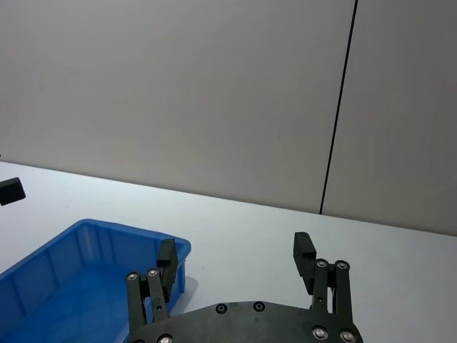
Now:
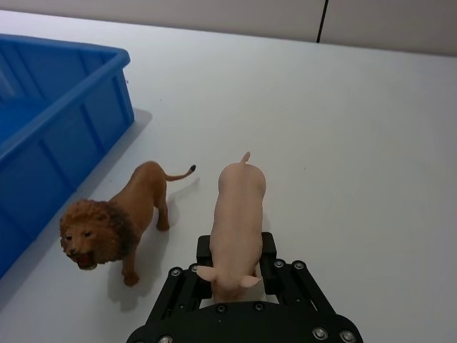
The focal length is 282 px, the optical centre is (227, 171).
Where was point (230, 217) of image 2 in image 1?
out of view
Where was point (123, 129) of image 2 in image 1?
[178, 297]
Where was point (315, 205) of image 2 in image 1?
out of view
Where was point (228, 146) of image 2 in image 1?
hidden
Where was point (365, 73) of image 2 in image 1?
[360, 245]
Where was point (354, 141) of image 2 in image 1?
[358, 313]
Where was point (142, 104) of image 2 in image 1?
[189, 271]
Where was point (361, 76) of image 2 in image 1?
[357, 248]
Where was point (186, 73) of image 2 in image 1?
[221, 241]
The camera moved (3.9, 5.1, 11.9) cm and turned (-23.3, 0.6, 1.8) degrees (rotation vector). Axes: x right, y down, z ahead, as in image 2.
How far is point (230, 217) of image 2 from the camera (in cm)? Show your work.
Match in image 1: out of view, so can't triangulate
Estimated depth ≈ 15.7 cm
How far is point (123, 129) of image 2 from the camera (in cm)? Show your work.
Match in image 1: (178, 297)
Lens distortion: small
Without the rotation = (178, 297) rotated by (23.3, -0.6, -1.8) degrees = (181, 176)
Disparity in x = 181 − 123 = 58 px
Pixels from centre = 181 − 227 = -46 px
Depth = (focal length × move right − pixels from centre × move ahead) / disparity = (282 × 3.9 − (-46) × 11.9) / 58 = (1099.8 − (-547.4)) / 58 = 1647.2 / 58 = 28.4 cm
